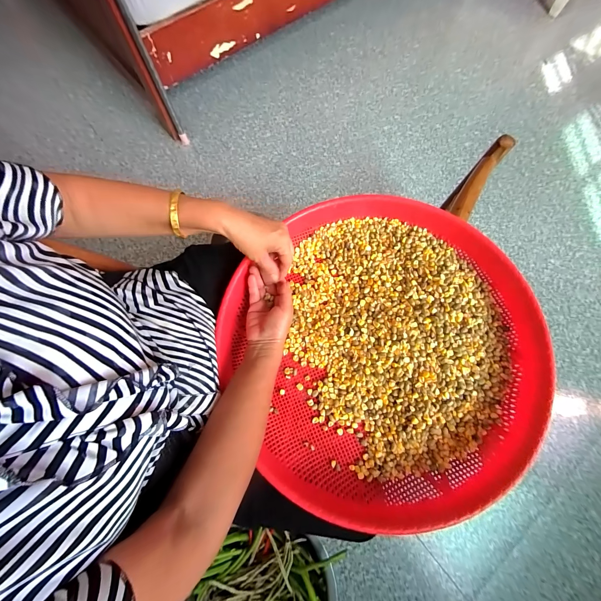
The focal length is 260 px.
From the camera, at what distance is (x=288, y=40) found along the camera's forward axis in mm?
1087

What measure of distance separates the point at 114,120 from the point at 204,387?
1.179m

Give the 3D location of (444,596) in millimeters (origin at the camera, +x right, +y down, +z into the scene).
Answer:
(336, 692, 609)

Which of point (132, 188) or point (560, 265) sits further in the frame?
point (560, 265)

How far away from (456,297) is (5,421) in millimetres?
494

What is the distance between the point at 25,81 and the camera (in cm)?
107.4

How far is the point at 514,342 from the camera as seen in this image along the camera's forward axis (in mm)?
399

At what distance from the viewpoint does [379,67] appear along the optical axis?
1.046 metres

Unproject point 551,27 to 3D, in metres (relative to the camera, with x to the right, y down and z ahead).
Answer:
(1.050, -1.139, 1.086)

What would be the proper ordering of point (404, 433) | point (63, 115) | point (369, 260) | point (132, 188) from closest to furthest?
1. point (132, 188)
2. point (404, 433)
3. point (369, 260)
4. point (63, 115)

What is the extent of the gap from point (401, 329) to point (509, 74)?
1302mm

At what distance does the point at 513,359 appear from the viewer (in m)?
0.396

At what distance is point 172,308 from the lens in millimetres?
346

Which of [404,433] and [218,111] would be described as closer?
[404,433]

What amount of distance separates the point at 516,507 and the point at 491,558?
0.444 feet

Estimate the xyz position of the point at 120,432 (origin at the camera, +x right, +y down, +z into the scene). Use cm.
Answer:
(-13.5, 9.9, 19.6)

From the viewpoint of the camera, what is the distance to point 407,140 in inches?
38.30

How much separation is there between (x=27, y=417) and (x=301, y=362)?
31.7 centimetres

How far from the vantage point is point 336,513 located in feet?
1.046

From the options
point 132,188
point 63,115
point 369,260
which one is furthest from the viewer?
point 63,115

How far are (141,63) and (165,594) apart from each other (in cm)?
108.7

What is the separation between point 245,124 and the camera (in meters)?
0.980

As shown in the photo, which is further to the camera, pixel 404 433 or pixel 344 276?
pixel 344 276
